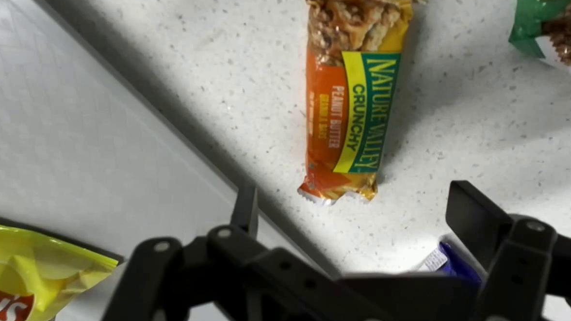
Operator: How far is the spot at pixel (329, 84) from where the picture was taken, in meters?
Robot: 0.159 m.
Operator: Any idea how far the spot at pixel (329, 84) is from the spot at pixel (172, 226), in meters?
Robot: 0.164 m.
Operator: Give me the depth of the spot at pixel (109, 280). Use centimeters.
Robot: 30.3 cm.
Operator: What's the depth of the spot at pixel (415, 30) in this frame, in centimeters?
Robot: 16.6 cm.
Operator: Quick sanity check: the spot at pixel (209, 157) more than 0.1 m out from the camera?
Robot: Yes.
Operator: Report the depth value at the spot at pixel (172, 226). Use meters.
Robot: 0.258 m.
